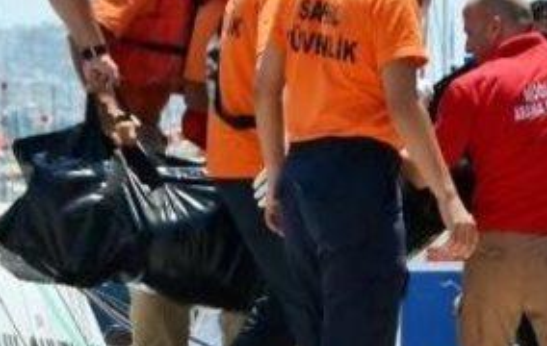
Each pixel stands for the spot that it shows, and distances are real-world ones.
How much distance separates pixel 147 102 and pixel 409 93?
3640 millimetres

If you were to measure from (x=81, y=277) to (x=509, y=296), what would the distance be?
129cm

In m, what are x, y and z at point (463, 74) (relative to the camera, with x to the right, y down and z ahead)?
(0.56, -0.29, 13.27)

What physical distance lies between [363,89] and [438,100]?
211 cm

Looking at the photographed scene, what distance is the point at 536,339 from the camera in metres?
13.2

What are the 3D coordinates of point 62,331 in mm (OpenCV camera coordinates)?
(-749, 564, 16136)

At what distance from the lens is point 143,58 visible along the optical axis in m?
14.5

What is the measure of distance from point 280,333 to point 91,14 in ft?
4.80

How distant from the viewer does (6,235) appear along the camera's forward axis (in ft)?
44.6

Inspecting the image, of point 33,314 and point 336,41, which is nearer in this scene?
point 336,41

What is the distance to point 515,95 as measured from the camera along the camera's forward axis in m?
12.8

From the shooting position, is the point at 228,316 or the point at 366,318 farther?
the point at 228,316

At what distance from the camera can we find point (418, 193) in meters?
13.6

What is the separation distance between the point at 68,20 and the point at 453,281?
23.8ft

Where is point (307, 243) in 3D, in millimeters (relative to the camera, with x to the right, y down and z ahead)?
(86, 179, 11531)

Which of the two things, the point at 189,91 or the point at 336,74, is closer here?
the point at 336,74

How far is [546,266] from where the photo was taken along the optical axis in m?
12.7

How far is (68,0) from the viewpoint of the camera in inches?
537

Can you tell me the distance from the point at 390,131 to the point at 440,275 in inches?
381

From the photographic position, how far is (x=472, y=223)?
11.6m

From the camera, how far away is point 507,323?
12.9 meters
